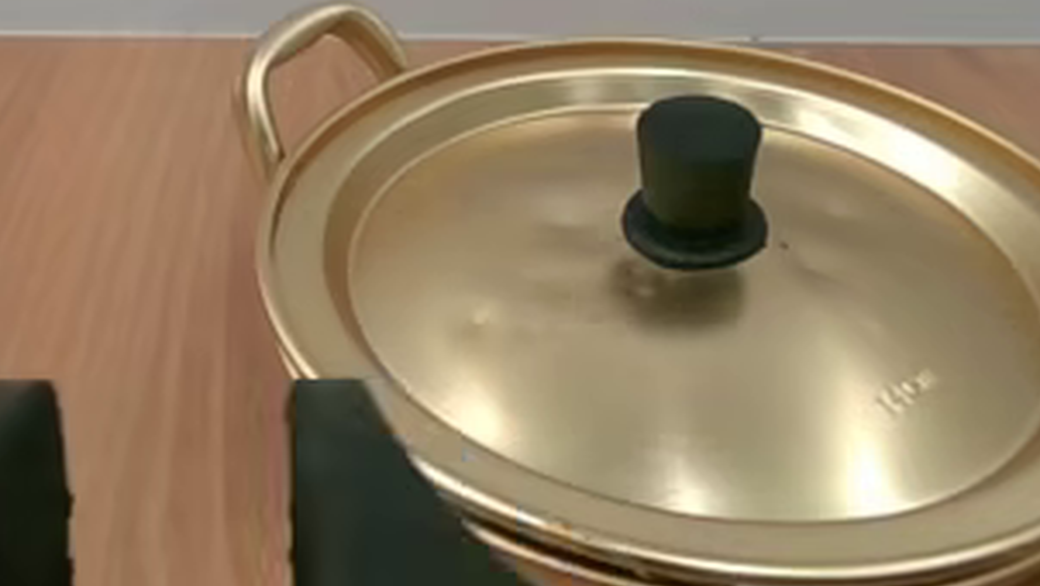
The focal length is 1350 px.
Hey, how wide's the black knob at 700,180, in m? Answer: 0.020 metres.
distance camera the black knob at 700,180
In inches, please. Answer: 9.6 inches.
